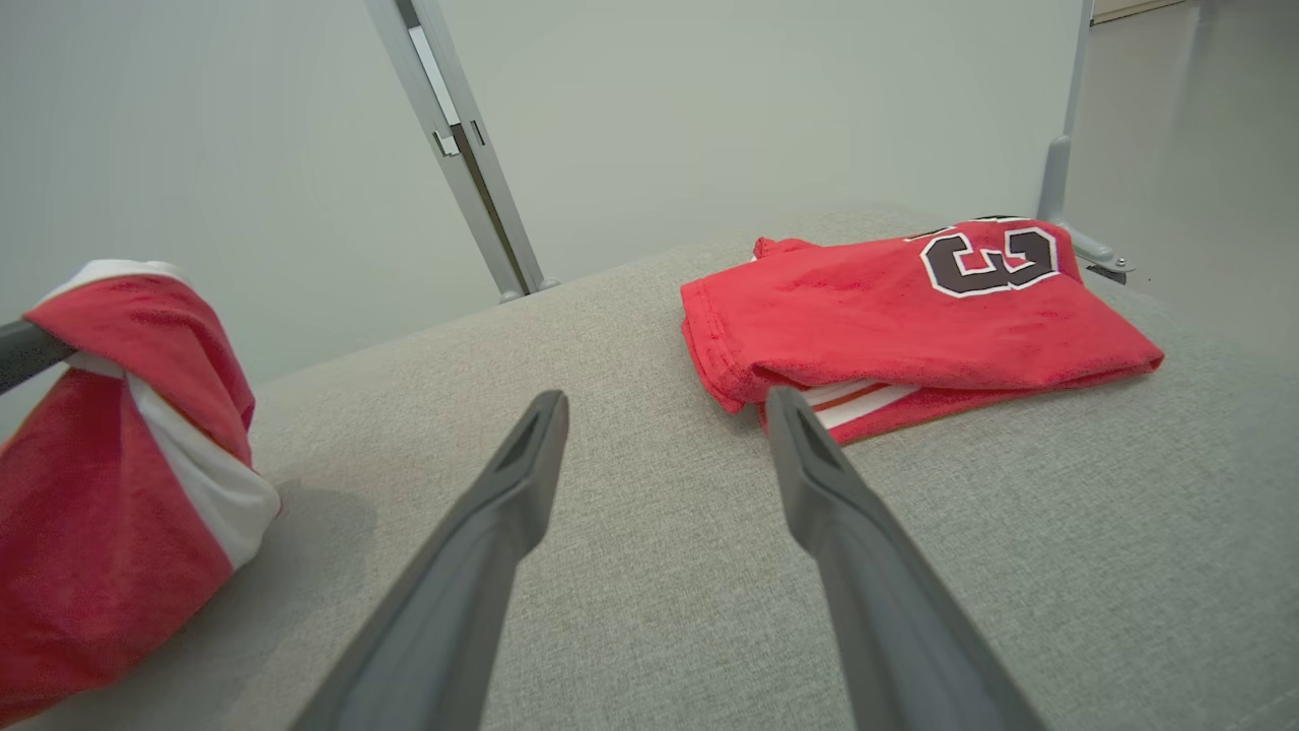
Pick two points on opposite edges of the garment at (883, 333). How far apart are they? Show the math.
Physical size ≈ 21.9 cm
Endpoints: (690, 351), (1115, 313)
Size in the image = √((1115 − 690)² + (351 − 313)²) = 427 px
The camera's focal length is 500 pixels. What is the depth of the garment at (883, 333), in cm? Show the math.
Depth = focal length × physical size / size in the image = 500 × 21.9 / 427 = 25.6 cm
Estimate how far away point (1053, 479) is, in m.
0.207
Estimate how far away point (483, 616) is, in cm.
6.6
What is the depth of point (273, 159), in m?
0.703
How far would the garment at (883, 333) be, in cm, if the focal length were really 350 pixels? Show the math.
Depth = focal length × physical size / size in the image = 350 × 21.9 / 427 = 18.0 cm
